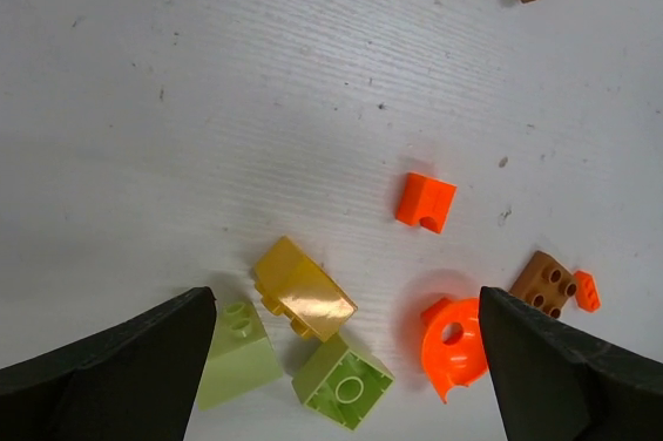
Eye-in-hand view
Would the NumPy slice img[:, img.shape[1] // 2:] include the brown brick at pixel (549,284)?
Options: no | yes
yes
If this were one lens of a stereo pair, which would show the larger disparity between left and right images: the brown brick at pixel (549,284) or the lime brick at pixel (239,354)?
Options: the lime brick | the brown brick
the lime brick
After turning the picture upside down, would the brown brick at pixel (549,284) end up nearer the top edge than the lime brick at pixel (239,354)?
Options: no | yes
no
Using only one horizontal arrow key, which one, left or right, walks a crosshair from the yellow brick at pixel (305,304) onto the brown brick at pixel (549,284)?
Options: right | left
right
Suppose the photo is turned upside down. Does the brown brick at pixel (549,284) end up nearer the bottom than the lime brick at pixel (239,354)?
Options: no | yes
yes
